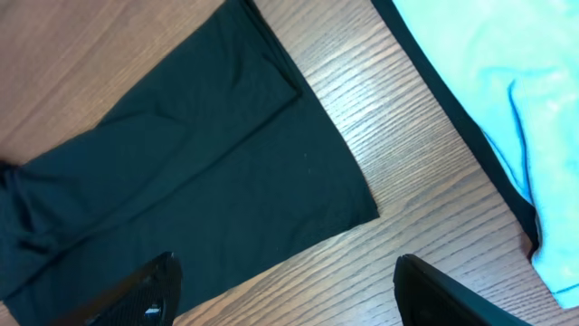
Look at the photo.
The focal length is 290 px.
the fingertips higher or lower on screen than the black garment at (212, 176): lower
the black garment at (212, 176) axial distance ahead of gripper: 24.1 cm
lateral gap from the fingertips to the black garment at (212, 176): 9.1 cm to the left
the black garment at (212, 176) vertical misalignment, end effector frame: 9.1 cm down
